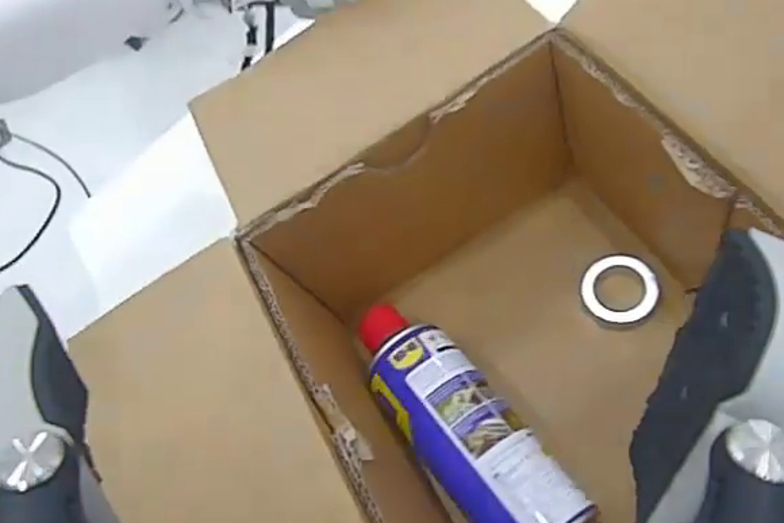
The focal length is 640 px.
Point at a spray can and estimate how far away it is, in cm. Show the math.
Pixel: (477, 458)
Edge pixels: (422, 469), (504, 401)
Size in pixels = sqrt((504 - 422)^2 + (469 - 401)^2) = 107 px
Real size: about 6.6 cm
Distance from the camera = focal length * real size / size in pixels = 640 * 6.6 / 107 = 39.5 cm
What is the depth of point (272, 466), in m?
0.313
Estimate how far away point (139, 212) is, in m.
0.648
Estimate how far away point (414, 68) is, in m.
0.403
